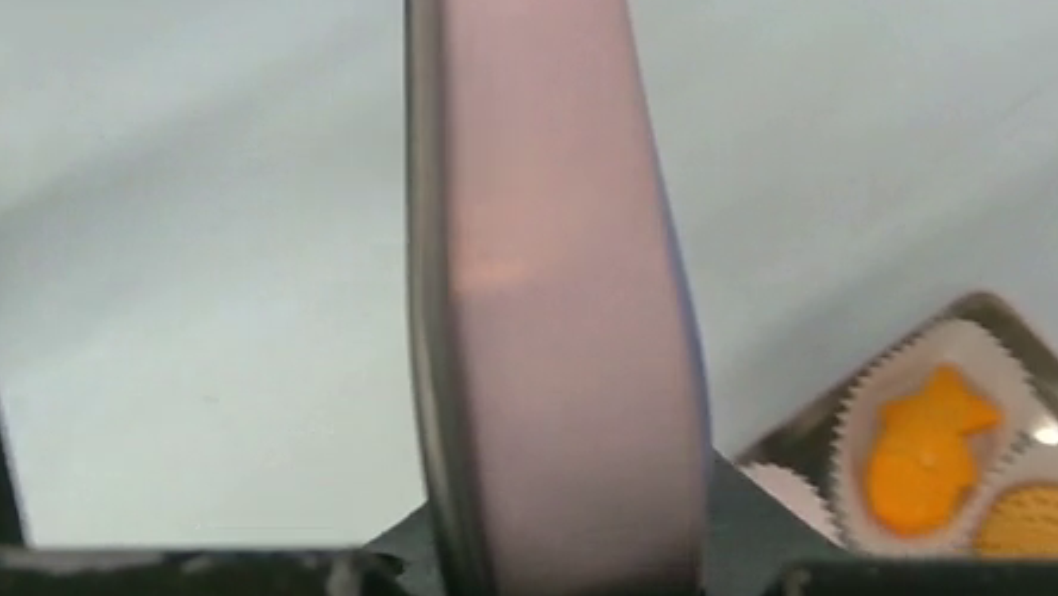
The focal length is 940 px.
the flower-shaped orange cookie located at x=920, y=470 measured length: 0.062 m.
